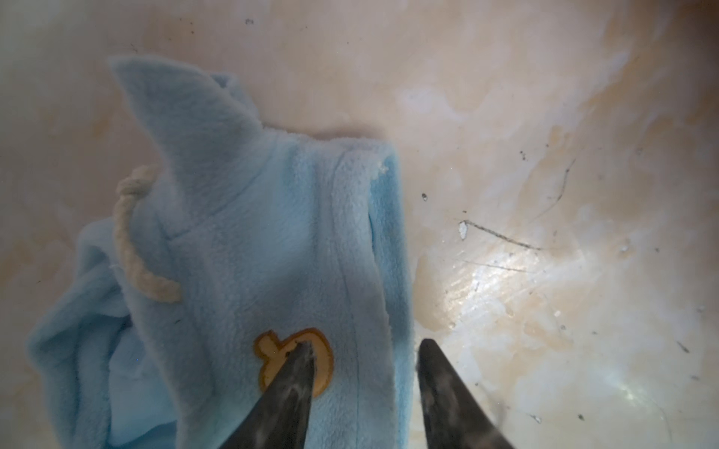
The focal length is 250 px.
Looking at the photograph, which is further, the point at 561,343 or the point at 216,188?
the point at 561,343

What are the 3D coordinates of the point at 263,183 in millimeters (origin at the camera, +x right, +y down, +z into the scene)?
(-36, -10, 90)

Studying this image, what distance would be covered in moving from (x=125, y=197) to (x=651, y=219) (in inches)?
7.88

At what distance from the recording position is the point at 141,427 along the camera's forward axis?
0.352 feet

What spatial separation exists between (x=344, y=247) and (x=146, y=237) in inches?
2.71

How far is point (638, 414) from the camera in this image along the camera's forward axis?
4.43 inches

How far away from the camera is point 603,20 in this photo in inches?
3.63

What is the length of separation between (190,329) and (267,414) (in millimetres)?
49

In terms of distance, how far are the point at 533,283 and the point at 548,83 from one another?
0.076 meters

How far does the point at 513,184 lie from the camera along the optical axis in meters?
0.103

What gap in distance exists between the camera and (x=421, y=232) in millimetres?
110

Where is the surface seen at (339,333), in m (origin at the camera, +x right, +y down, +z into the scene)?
(-0.010, 0.045, 0.100)

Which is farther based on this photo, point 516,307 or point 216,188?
point 516,307

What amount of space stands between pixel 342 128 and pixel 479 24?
6.4 centimetres

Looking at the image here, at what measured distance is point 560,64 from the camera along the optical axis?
9.6 centimetres

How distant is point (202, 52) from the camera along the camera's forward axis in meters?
0.108

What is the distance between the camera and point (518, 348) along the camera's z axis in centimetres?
11.3

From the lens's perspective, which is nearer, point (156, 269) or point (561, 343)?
point (156, 269)

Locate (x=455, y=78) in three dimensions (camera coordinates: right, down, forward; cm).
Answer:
(3.7, -5.0, 10.0)

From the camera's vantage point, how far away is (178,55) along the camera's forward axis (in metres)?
0.109

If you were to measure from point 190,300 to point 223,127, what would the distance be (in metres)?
0.059
